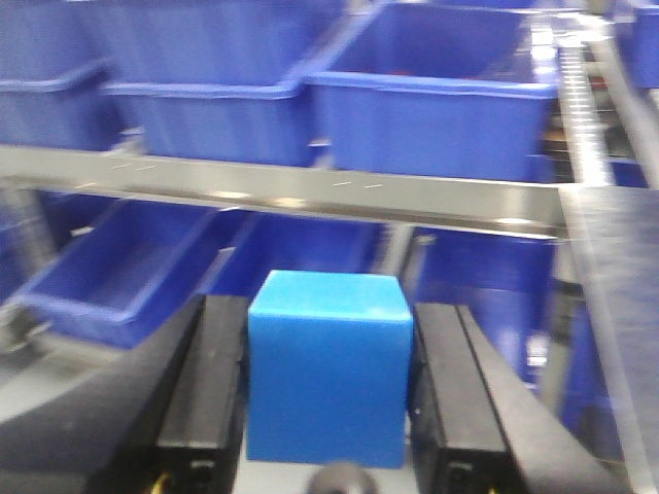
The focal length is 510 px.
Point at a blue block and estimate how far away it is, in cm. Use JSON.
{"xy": [330, 364], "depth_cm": 10.8}
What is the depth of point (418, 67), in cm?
111.8
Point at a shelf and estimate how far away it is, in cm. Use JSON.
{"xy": [310, 195], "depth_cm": 90.4}
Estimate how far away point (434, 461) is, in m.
0.080
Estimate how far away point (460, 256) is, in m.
1.305
